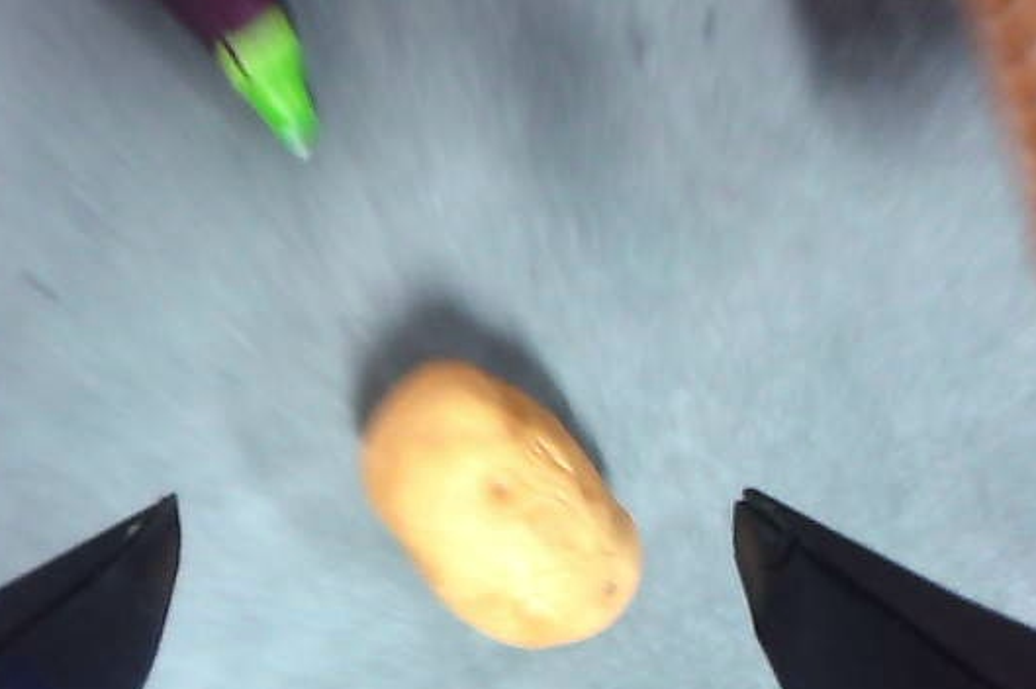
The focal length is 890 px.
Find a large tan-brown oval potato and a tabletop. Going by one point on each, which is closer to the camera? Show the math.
Large tan-brown oval potato: pixel (500, 504), depth ≈ 23.4 cm
Tabletop: pixel (53, 323), depth ≈ 26.1 cm
Compare the depths: 23.4 < 26.1
Closer to the camera: large tan-brown oval potato
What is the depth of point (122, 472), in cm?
26.8
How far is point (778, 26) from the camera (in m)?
0.288
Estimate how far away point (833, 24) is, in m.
0.291
